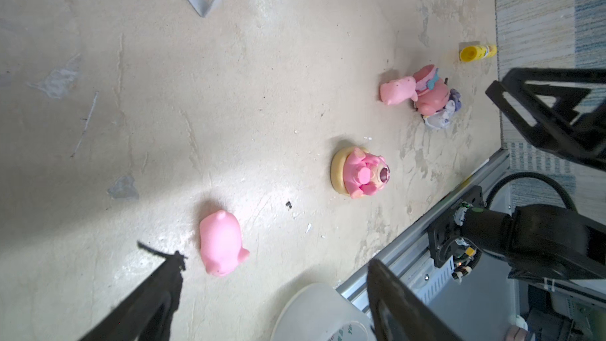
The forward offset of the pink pig at <224, 253> from the gripper's fingertips along the approach axis is 2.0 in.
To be in line with the pink pig at <224, 253>, the fingertips should slide 1.4 in left.
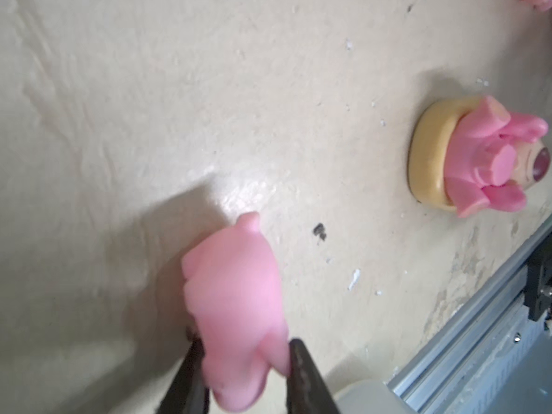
To be in line with the pink pig at <229, 268>, the fingertips should slide 0.2 in left.
